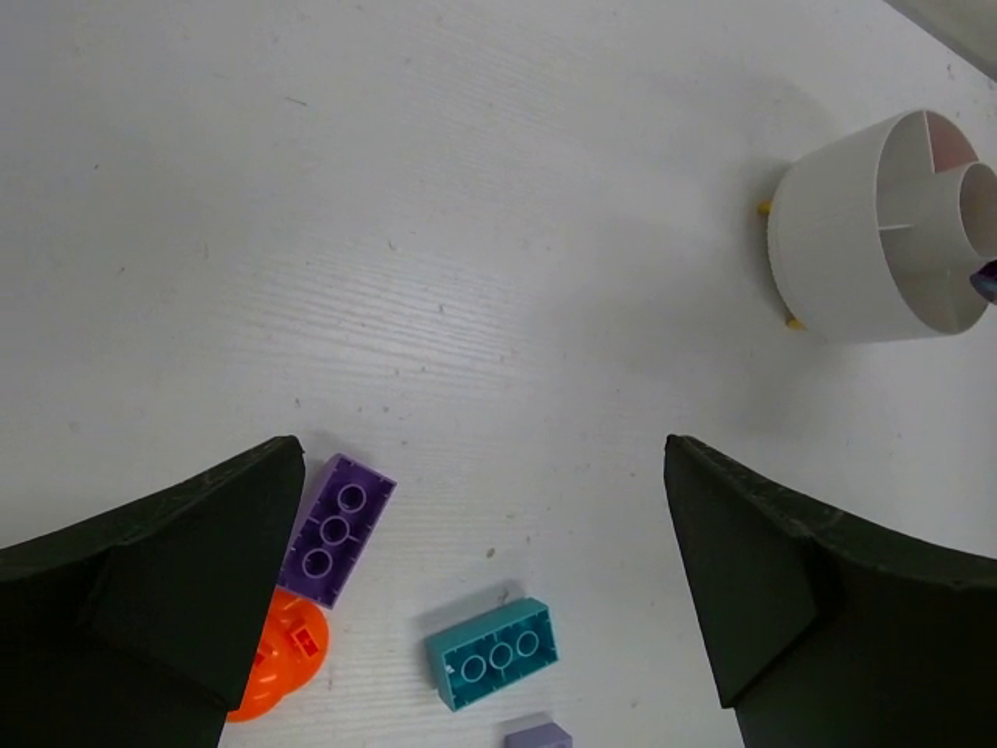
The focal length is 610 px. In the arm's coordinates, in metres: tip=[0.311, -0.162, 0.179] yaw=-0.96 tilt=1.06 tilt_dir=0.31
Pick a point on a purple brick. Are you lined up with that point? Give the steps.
Purple brick: at (351, 497)
Where the gripper would land if lowered vertically: (330, 447)
Gap right in the image ~ 0.007 m
Gap up in the image ~ -0.023 m
Image right, in the arm's axes = (cos(yaw), sin(yaw)) = (cos(-0.96), sin(-0.96)) = (0.574, -0.819)
Image up, in the arm's axes = (-sin(yaw), cos(yaw)) = (0.819, 0.574)
Move = gap right * image right + gap up * image up = 0.007 * (0.574, -0.819) + (-0.023) * (0.819, 0.574) = (-0.015, -0.019) m
New position = tip + move = (0.311, -0.162) + (-0.015, -0.019) = (0.296, -0.181) m
Length of the move = sqrt((-0.015)**2 + (-0.019)**2) = 0.024 m
Lined up (within 0.02 m)? 0.024 >= 0.02, so no
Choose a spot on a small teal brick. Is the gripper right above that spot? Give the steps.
Small teal brick: at (503, 645)
Where the gripper would land if lowered vertically: (330, 447)
Gap right in the image ~ 0.088 m
Gap up in the image ~ -0.103 m
Image right, in the arm's axes = (cos(yaw), sin(yaw)) = (cos(-0.96), sin(-0.96)) = (0.574, -0.819)
Image up, in the arm's axes = (-sin(yaw), cos(yaw)) = (0.819, 0.574)
Move = gap right * image right + gap up * image up = 0.088 * (0.574, -0.819) + (-0.103) * (0.819, 0.574) = (-0.034, -0.131) m
New position = tip + move = (0.311, -0.162) + (-0.034, -0.131) = (0.277, -0.293) m
Length of the move = sqrt((-0.034)**2 + (-0.131)**2) = 0.135 m
Lined up (within 0.02 m)? 0.135 >= 0.02, so no
